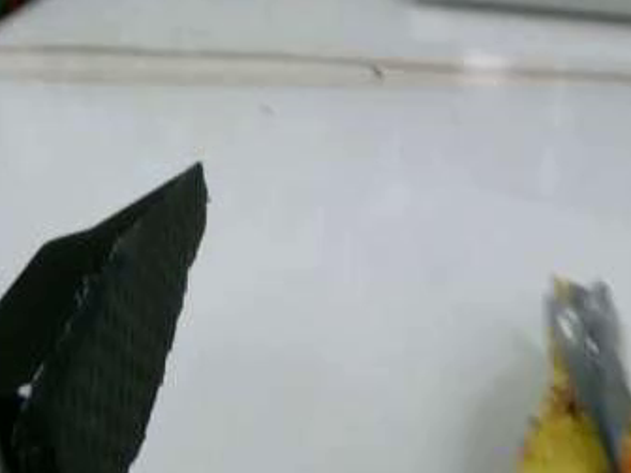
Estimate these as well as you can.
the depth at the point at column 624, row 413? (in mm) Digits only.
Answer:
171
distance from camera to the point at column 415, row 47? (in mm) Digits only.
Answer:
434
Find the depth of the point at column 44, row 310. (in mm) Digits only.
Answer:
84
